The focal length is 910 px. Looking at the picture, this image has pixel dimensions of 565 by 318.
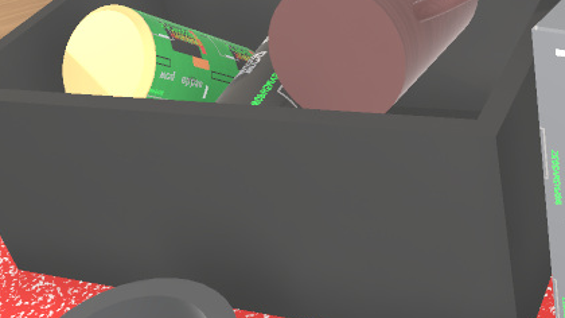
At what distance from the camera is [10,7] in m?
0.908

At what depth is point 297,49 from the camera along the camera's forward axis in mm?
434

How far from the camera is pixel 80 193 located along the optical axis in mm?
467

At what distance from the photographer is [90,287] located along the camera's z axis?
20.10 inches

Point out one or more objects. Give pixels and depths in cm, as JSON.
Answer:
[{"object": "mug", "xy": [378, 18], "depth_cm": 40.5}]

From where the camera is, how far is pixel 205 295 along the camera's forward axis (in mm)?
407

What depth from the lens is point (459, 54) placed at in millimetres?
542

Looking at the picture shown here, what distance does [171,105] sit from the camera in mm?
406

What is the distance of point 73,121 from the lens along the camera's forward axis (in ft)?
1.427
